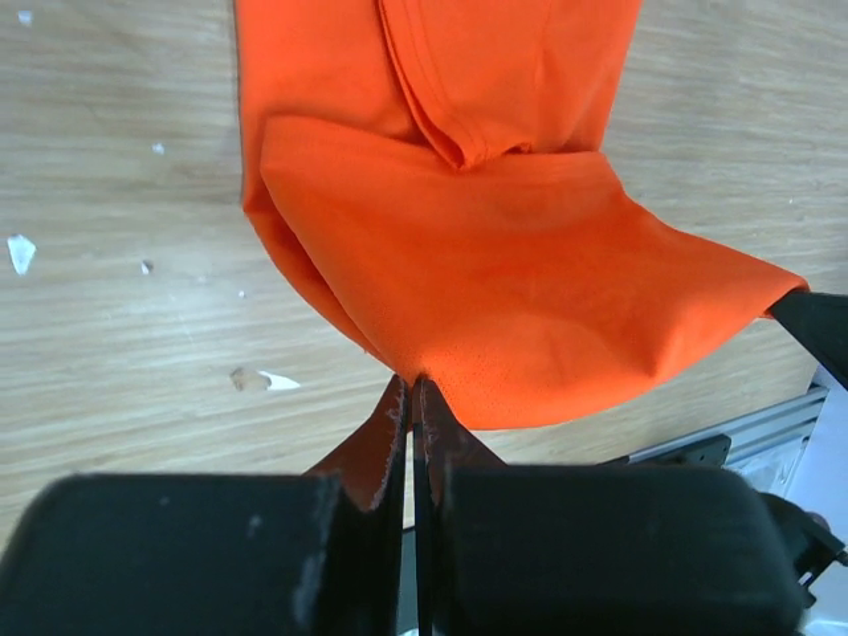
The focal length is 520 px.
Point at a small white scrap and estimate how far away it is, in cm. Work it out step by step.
Position in the image: (21, 248)
Endpoints: (18, 234), (27, 269)
Size in the image = sqrt((27 - 18)**2 + (269 - 234)**2) = 36 px
Real size ~ 1.5 cm
Distance from the camera = focal length * real size / size in the image = 520 * 1.5 / 36 = 21.7 cm
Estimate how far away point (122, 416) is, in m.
0.260
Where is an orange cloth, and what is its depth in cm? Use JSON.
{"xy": [433, 195], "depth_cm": 26.0}
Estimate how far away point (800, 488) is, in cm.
71.2
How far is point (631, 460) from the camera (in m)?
0.499
